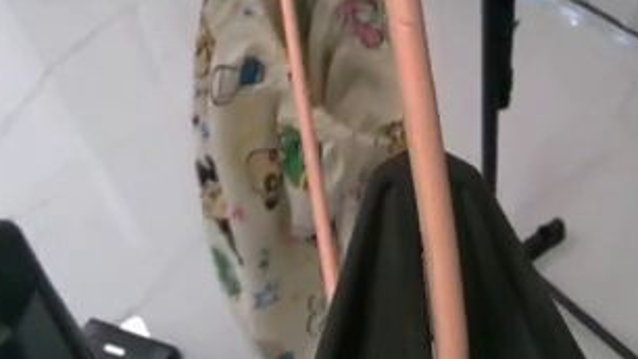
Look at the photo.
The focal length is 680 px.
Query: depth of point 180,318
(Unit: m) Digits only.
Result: 1.370
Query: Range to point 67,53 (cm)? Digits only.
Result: 208.6
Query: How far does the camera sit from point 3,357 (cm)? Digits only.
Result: 49.7
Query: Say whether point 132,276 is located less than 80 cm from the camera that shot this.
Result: Nope.
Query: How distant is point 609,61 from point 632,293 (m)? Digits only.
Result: 0.689
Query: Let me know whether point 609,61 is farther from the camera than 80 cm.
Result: Yep.
